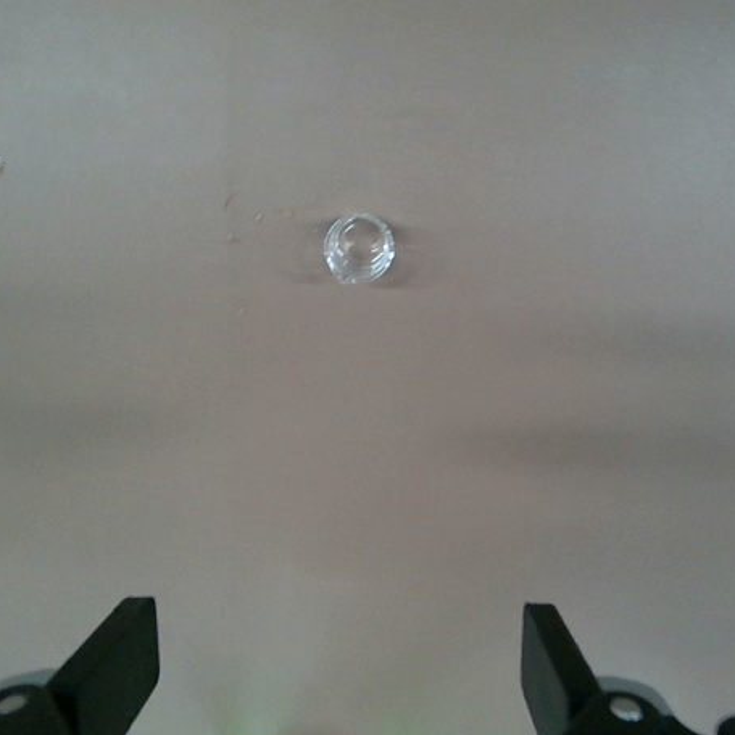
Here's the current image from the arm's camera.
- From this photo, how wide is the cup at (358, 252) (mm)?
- My estimate is 58 mm.
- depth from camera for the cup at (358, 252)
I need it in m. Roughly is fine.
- 0.50 m, roughly.
